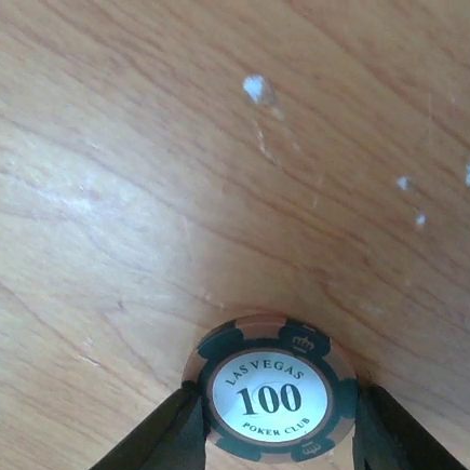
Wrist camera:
The poker chip near x=277, y=384 sits 88 millimetres from the camera.
The width across the poker chip near x=277, y=384 works out to 34 millimetres.
